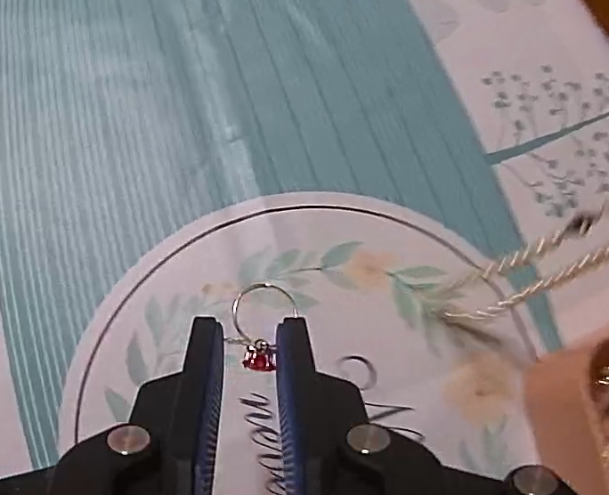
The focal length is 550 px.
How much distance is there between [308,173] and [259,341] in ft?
0.25

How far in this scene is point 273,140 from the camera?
241 mm

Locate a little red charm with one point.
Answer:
(258, 359)

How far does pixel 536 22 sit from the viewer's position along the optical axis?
11.45 inches

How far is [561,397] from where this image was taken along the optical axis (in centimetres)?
19.4

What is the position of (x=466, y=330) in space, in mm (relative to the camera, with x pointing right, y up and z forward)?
(70, -37, 228)

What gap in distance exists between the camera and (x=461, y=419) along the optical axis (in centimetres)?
21.7

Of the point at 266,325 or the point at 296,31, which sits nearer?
the point at 266,325

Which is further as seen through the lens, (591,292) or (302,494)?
(591,292)

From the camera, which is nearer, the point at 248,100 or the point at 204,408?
the point at 204,408

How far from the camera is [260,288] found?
0.22 meters

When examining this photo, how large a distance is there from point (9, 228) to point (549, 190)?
0.836 ft

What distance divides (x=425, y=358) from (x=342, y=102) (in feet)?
0.40

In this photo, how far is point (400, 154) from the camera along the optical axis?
0.25 m

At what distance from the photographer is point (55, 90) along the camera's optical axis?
0.23 m

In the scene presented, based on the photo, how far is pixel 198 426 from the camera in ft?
0.28

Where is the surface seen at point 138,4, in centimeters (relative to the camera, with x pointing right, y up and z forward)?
(-8.5, 12.5, 25.4)

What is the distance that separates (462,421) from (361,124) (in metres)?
0.14

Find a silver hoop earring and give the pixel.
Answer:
(261, 305)
